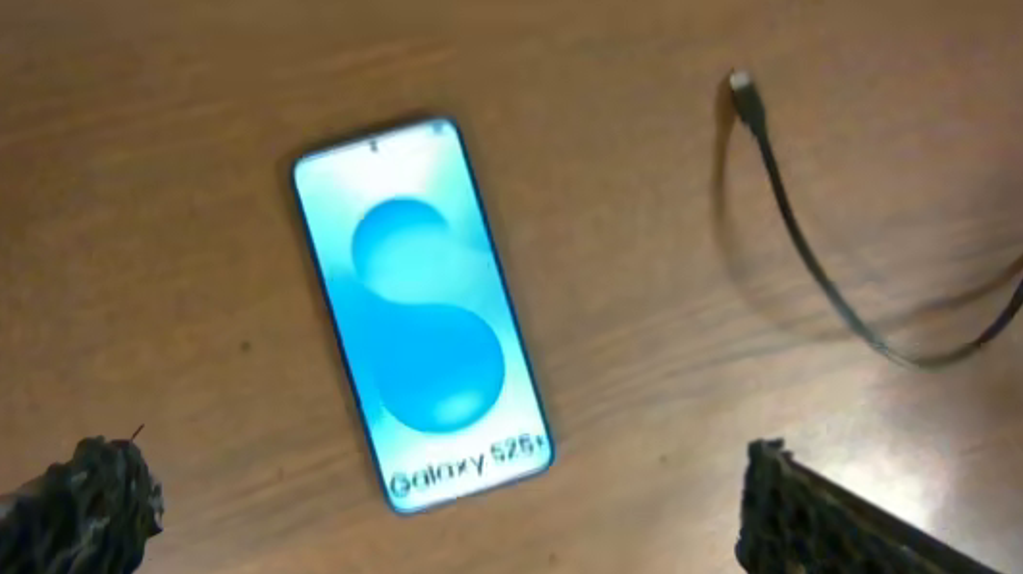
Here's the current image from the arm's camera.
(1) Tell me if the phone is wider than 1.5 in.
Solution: Yes
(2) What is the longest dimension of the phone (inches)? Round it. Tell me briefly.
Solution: At full length, the phone measures close to 6 in.
